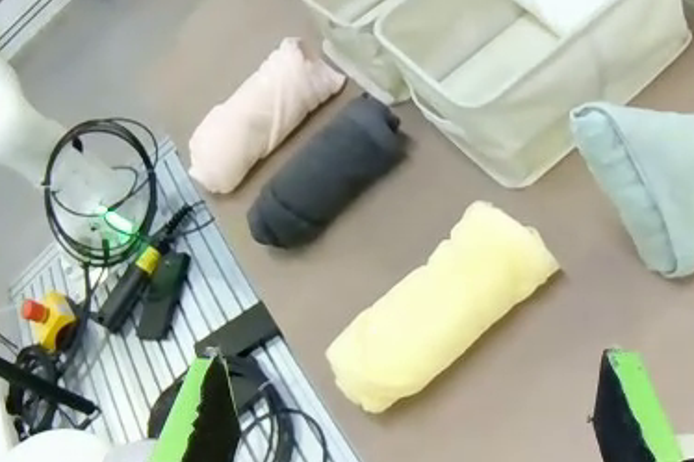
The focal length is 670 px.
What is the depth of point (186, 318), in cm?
98.5
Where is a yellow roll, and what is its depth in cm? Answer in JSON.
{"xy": [492, 262], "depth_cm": 59.0}
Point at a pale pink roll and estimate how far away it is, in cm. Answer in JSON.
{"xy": [292, 82], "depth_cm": 85.9}
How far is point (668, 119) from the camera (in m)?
0.504
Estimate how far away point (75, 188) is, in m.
1.040
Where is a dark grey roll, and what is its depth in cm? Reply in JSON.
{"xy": [357, 147], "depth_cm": 75.0}
